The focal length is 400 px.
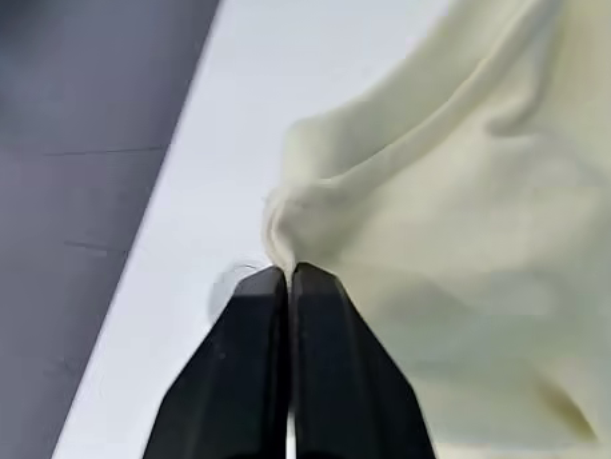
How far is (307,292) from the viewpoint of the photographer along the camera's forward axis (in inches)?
2.92

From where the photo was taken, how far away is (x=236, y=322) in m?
0.069

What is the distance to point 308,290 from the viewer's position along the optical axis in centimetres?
7.5

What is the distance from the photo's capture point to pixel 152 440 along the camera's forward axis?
56 millimetres

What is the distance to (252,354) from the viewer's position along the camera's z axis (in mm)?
63

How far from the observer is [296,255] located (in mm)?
93

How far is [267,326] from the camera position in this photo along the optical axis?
0.221 feet

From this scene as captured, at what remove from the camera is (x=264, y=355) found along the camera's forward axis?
0.062 metres
